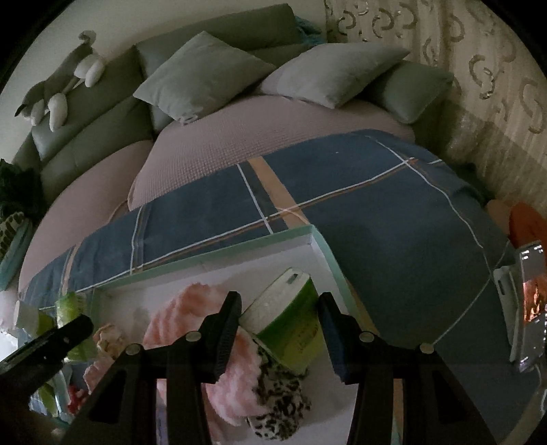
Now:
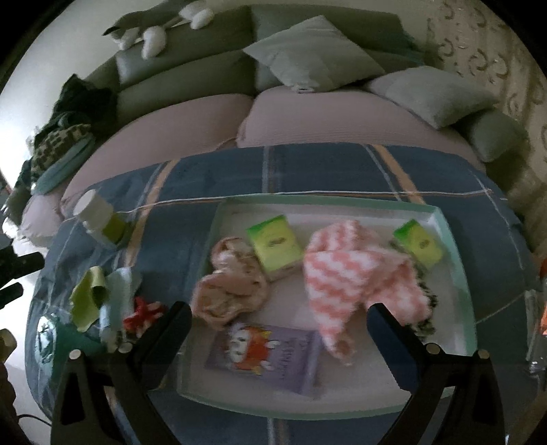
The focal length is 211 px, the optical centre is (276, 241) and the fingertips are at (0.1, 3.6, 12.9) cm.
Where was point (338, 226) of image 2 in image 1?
[171, 302]
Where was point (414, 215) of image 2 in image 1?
[283, 246]
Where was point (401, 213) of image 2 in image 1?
[265, 250]
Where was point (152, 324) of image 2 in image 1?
[81, 407]
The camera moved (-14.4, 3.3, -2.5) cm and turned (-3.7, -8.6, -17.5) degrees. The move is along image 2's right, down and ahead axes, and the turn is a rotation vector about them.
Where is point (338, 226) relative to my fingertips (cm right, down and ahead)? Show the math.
In image 1: (171, 302)
Lens distortion: too large to triangulate
Estimated depth ≈ 21.5 cm
Right of the camera ≈ 6.6 cm
Down from the camera ≈ -1.6 cm
Offset = (right, down, depth) − fingertips = (6.6, -1.6, 21.5) − (0.1, 3.6, 12.9) = (6.5, -5.2, 8.6) cm
Between the fingers? no
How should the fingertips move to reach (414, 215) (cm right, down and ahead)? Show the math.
In image 1: (283, 246)
Lens distortion: too large to triangulate
Estimated depth ≈ 23.7 cm
Right of the camera ≈ 18.5 cm
Down from the camera ≈ -3.5 cm
Offset = (right, down, depth) − fingertips = (18.5, -3.5, 23.7) − (0.1, 3.6, 12.9) = (18.4, -7.1, 10.8) cm
Between the fingers? no
